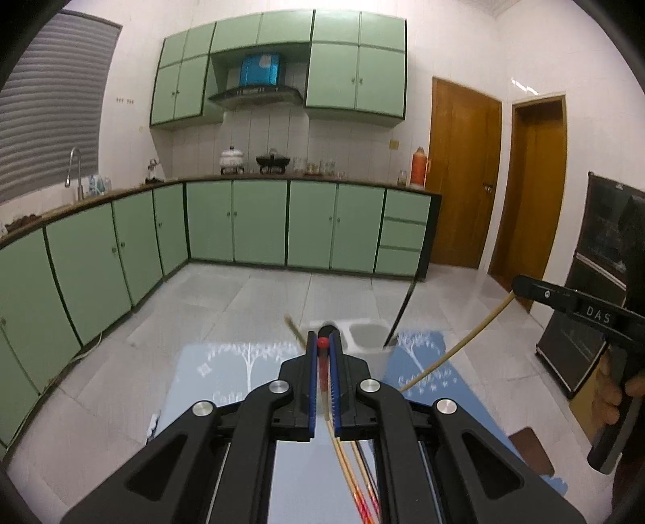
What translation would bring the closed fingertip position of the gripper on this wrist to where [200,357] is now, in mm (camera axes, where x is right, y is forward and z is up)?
(-249, 311, -135)

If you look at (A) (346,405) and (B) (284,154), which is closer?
(A) (346,405)

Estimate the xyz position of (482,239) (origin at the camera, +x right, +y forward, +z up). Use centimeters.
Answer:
(184.7, 240.7, 40.1)

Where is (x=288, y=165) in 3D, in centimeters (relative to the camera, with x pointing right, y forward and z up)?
(-30.1, 203.1, 96.5)

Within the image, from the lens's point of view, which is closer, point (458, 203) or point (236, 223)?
point (236, 223)

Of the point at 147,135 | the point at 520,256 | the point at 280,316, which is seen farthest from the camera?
the point at 520,256

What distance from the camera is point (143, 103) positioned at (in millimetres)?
1436

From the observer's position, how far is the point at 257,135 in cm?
209.8

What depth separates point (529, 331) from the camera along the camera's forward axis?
1.397 metres

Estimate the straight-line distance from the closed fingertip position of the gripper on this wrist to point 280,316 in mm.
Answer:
1409

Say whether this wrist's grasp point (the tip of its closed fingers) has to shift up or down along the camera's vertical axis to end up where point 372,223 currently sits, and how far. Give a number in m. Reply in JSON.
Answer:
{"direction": "up", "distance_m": 0.434}

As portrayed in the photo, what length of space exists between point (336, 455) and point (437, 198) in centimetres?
191.9

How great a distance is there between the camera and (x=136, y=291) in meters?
1.318

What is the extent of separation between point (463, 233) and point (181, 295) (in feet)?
9.140

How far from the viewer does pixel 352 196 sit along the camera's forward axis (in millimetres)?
1799

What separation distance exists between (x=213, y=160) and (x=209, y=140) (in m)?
0.231

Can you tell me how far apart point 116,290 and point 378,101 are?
2267mm

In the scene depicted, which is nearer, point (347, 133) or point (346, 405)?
point (346, 405)

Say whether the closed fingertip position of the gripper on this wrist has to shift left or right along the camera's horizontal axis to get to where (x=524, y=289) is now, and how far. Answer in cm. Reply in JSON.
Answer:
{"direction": "right", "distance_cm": 17.5}

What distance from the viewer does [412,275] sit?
2041mm

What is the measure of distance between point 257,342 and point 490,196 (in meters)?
2.698

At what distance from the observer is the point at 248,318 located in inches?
56.84

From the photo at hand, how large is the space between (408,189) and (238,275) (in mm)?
1521

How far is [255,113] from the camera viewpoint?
79.03 inches

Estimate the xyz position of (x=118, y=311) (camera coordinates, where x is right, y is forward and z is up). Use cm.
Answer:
(-127.4, 114.1, -23.1)

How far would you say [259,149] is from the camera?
2.158 meters

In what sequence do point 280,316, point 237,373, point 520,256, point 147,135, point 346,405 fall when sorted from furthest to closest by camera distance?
point 520,256 > point 147,135 > point 280,316 > point 237,373 > point 346,405
